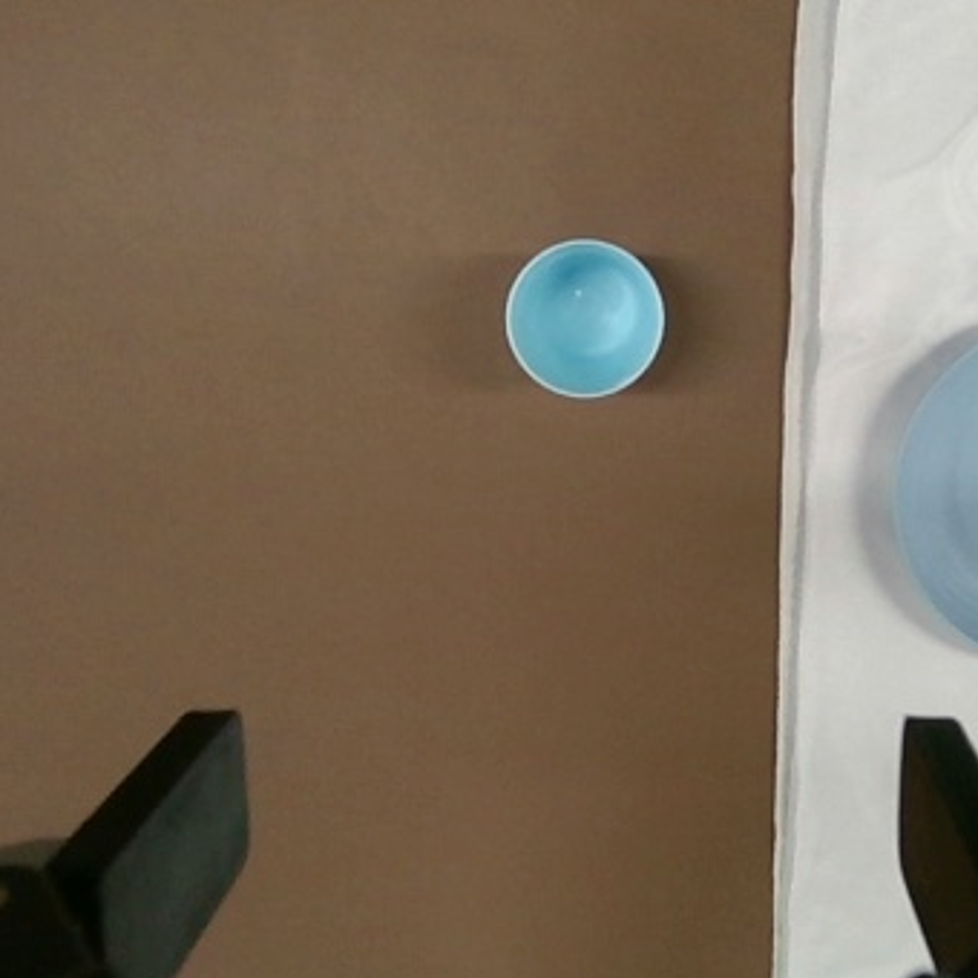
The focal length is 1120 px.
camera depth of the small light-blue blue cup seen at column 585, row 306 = 62.2 centimetres
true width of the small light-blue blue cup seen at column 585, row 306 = 8.2 centimetres
